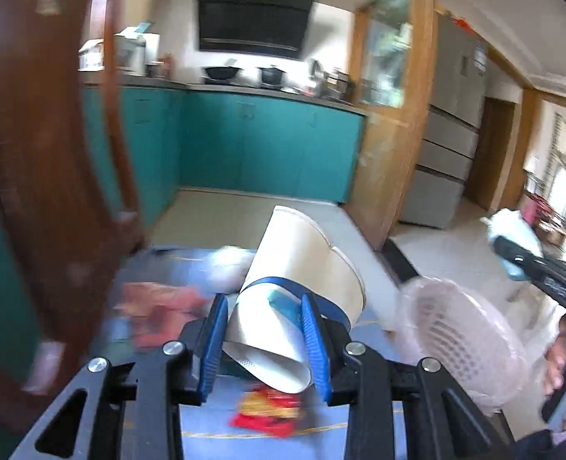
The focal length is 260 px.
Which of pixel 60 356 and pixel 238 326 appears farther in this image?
pixel 60 356

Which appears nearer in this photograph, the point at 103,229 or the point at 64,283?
the point at 64,283

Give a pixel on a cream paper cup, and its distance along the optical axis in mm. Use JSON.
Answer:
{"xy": [306, 276], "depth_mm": 141}

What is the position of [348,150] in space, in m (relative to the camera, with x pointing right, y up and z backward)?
(0.496, 0.594, -1.831)

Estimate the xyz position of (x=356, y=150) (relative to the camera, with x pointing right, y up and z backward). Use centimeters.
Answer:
(56.8, 60.0, -183.7)

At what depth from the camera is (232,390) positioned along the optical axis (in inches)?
10.06

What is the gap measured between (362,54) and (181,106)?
1.552 m

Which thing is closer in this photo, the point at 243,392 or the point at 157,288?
the point at 243,392

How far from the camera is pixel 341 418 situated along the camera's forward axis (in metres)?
0.235

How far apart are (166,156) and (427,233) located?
2060mm

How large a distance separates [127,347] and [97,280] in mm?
89

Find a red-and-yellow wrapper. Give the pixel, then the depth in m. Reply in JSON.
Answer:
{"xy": [270, 411], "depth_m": 0.218}

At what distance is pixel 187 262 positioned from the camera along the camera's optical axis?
0.455 meters

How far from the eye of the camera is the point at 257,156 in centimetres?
177.2

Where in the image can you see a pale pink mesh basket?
[464,336]

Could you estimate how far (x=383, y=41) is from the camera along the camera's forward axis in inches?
54.77

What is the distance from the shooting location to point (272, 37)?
165.4 cm

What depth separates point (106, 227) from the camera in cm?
26.7

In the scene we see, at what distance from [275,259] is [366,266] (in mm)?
1327

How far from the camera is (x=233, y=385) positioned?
0.261 meters
